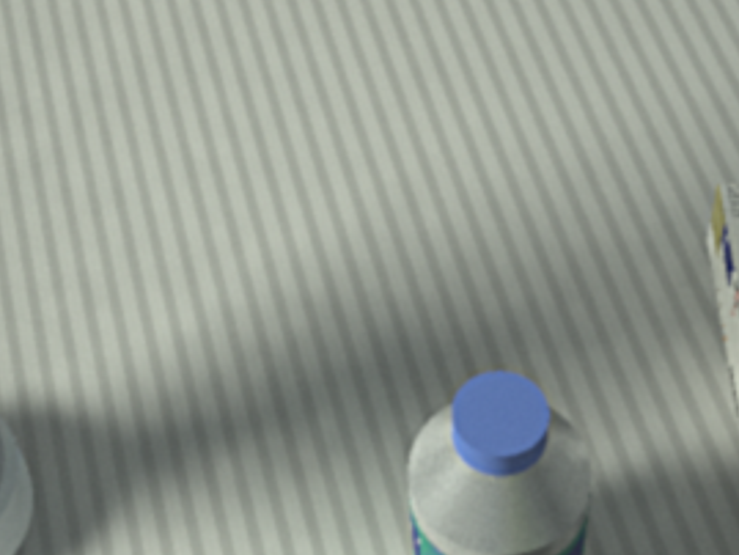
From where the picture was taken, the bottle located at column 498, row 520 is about 550 mm away.
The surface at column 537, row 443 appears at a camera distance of 535 mm.
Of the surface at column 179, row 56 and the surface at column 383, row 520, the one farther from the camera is the surface at column 179, row 56.
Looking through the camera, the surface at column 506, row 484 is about 546 mm away.
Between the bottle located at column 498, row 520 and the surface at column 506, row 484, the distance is 13 mm.
